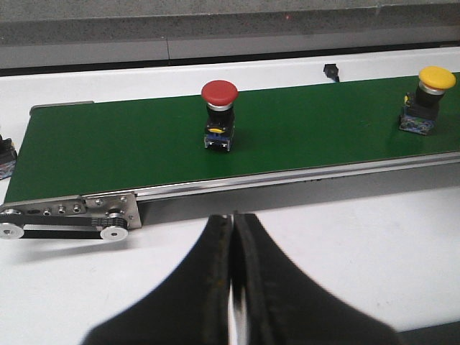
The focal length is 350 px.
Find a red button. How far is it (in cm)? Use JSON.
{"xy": [218, 93], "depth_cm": 35.6}
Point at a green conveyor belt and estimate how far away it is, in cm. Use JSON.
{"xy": [82, 149], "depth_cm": 40.5}
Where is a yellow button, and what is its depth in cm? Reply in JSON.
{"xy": [435, 77], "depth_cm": 38.3}
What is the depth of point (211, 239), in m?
0.10
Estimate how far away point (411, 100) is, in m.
0.41
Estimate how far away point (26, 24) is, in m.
0.55
